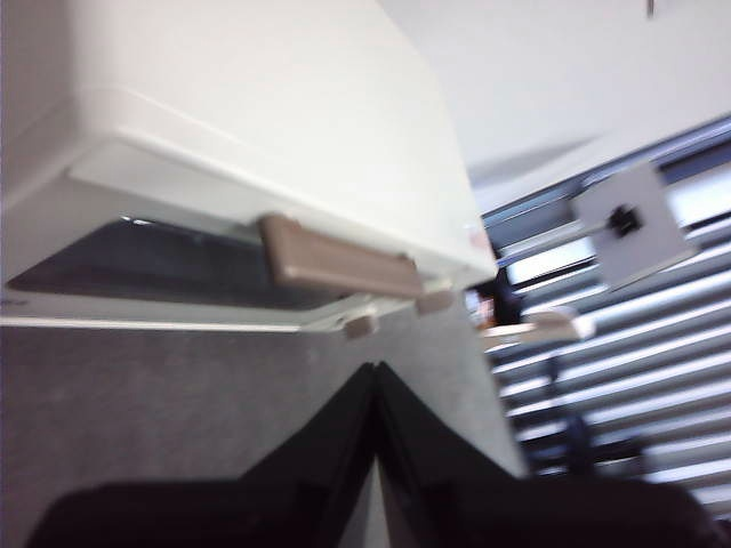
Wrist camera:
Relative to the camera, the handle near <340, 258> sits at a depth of 9.6 inches.
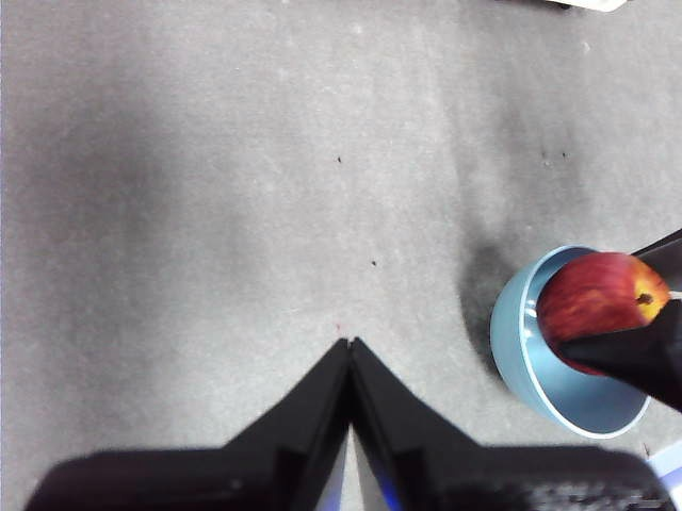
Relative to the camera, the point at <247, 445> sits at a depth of 3.0 inches.
